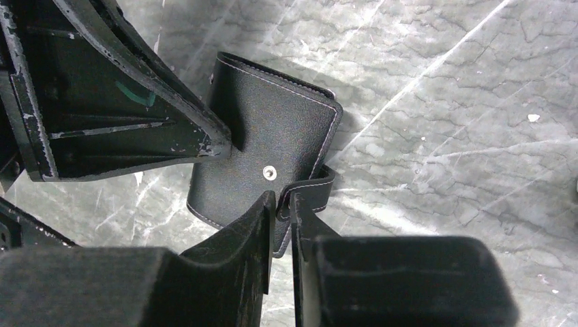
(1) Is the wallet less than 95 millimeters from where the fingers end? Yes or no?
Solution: yes
